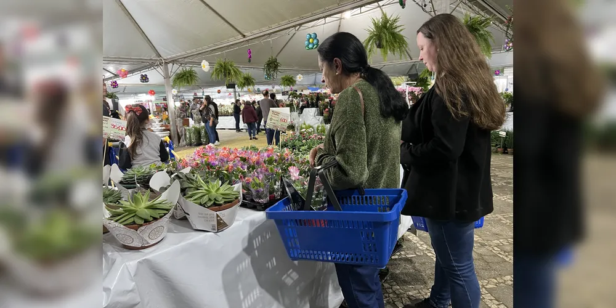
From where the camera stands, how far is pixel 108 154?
3.71 m

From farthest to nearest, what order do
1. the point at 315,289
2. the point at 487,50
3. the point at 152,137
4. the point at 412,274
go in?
the point at 487,50 > the point at 152,137 > the point at 412,274 > the point at 315,289

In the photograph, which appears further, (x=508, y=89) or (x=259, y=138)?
(x=259, y=138)

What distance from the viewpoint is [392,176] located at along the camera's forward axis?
1.51 m

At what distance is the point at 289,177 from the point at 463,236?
2.67 ft

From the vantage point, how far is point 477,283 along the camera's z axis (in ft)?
5.01

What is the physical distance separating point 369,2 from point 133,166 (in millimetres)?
4909

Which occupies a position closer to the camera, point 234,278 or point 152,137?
point 234,278

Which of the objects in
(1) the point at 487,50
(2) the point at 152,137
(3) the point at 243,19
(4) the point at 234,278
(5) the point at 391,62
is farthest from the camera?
(5) the point at 391,62

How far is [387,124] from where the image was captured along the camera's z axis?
4.53 feet

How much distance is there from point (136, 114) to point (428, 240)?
281 centimetres

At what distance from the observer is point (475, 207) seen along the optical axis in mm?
1417

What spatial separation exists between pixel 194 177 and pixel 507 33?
443 centimetres

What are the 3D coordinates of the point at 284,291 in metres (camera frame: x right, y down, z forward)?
(-0.11, 0.66, 1.61)

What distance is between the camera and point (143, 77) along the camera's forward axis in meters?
10.7

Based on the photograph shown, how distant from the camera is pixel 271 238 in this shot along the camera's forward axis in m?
1.57

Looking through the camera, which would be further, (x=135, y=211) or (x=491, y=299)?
(x=491, y=299)

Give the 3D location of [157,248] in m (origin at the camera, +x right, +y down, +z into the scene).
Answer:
(-0.53, 0.33, 1.19)

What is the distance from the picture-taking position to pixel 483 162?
1.42 meters

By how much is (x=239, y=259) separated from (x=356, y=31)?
10.5m

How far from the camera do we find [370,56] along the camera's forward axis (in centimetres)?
426

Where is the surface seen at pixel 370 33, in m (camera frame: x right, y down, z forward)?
(0.80, -1.55, 4.32)

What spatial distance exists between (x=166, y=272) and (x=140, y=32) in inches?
342
